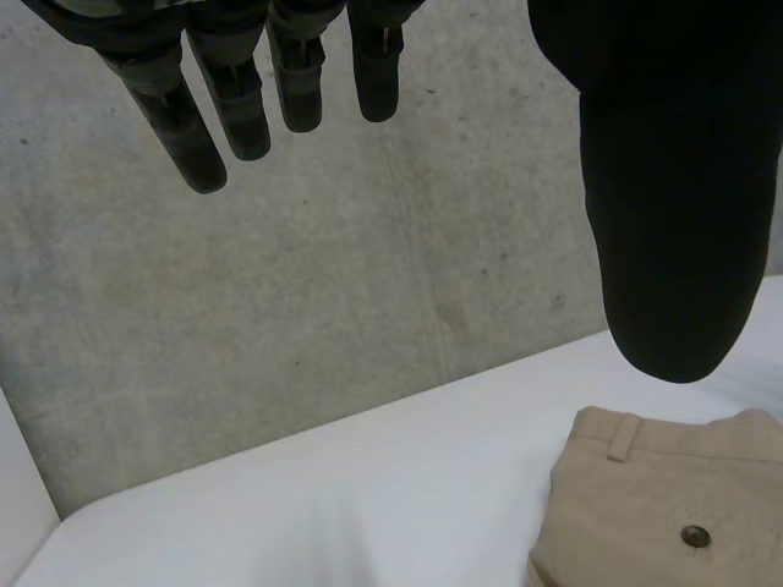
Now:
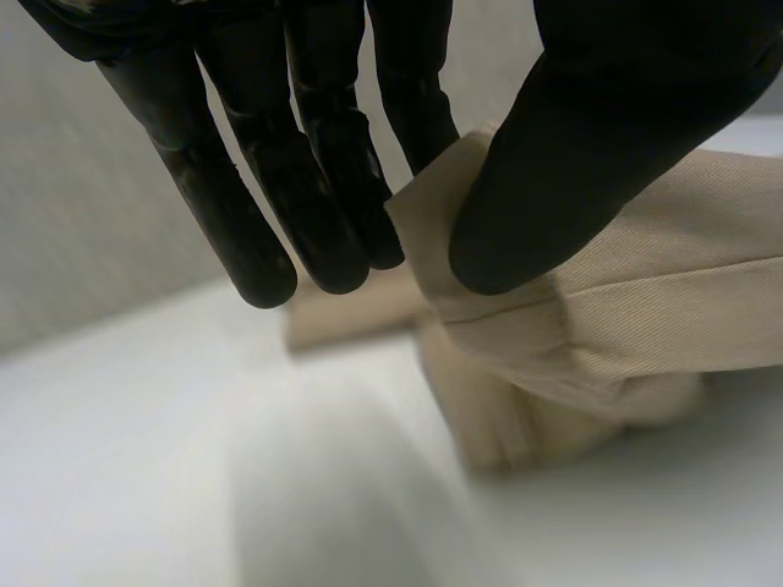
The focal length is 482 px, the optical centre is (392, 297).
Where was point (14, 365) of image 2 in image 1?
[147, 477]
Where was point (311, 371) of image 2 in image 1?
[438, 541]
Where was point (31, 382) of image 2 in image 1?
[165, 501]
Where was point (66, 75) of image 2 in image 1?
[228, 232]
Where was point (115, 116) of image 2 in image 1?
[261, 264]
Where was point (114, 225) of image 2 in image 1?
[247, 356]
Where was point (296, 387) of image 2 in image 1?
[426, 559]
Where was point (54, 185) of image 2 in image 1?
[204, 321]
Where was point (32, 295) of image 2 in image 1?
[171, 415]
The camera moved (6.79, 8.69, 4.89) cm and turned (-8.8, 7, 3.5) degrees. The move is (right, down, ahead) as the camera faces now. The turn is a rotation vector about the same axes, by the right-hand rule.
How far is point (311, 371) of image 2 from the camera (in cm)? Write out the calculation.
In image 1: (438, 541)
Lens distortion: small
Without the rotation = (438, 541) rotated by (8.8, -7, -3.5) degrees = (390, 452)
Parallax in y = 452 - 371 = 81 px
Pixels from centre = 452 - 297 = 155 px
Depth = (focal length * move down - pixels from centre * move ahead) / parallax = (482 * 8.69 - 155 * 4.89) / 81 = (4188.58 - 757.95) / 81 = 3430.63 / 81 = 42.4 cm
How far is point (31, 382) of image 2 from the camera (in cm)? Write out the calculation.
In image 1: (165, 501)
Lens distortion: small
Without the rotation = (165, 501) rotated by (8.8, -7, -3.5) degrees = (115, 444)
Parallax in x = 115 - 31 = 84 px
Pixels from centre = 115 - 392 = -277 px
Depth = (focal length * move right - pixels from centre * move ahead) / parallax = (482 * 6.79 - (-277) * 4.89) / 84 = (3272.78 - (-1354.53)) / 84 = 4627.31 / 84 = 55.1 cm
